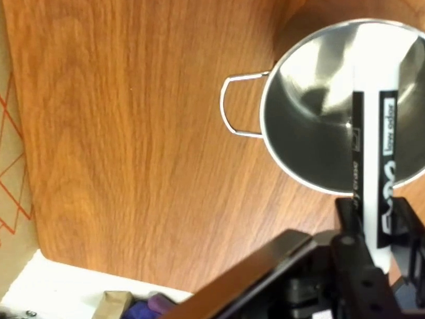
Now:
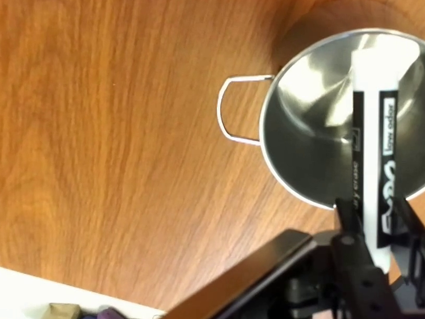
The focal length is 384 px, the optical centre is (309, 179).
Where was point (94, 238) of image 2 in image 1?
[130, 231]
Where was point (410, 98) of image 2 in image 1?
[412, 80]
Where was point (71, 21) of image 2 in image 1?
[86, 34]
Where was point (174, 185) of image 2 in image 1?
[196, 178]
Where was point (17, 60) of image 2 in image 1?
[43, 74]
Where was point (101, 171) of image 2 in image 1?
[129, 170]
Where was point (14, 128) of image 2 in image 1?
[49, 136]
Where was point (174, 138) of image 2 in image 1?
[191, 134]
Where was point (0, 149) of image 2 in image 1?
[39, 156]
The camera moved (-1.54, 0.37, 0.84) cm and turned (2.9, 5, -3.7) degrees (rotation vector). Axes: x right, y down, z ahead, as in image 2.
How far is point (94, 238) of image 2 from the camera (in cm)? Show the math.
In image 1: (130, 231)
Lens distortion: small
Without the rotation = (130, 231) rotated by (-2.9, -5, 3.7) degrees = (82, 240)
Shift in x = 82 - 94 = -12 px
Pixels from centre = 82 - 309 = -227 px
Depth = (focal length * move right - pixels from centre * move ahead) / shift = (384 * (-1.54) - (-227) * 0.84) / (-12) = (-591.36 - (-190.68)) / (-12) = -400.68 / (-12) = 33.4 cm
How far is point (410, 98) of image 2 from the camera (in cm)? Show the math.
In image 1: (412, 80)
Lens distortion: small
Without the rotation = (412, 80) rotated by (-2.9, -5, 3.7) degrees = (381, 108)
Shift in x = 381 - 410 = -29 px
Pixels from centre = 381 - 309 = 72 px
Depth = (focal length * move right - pixels from centre * move ahead) / shift = (384 * (-1.54) - 72 * 0.84) / (-29) = (-591.36 - 60.48) / (-29) = -651.84 / (-29) = 22.5 cm
